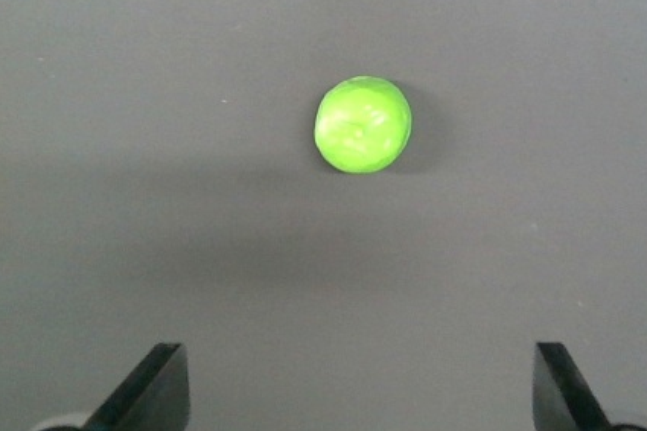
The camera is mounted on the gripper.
**Question:** Teleop here, how wide is the apple so I can set the jaws? (in inches)
**Answer:** 3.0 in

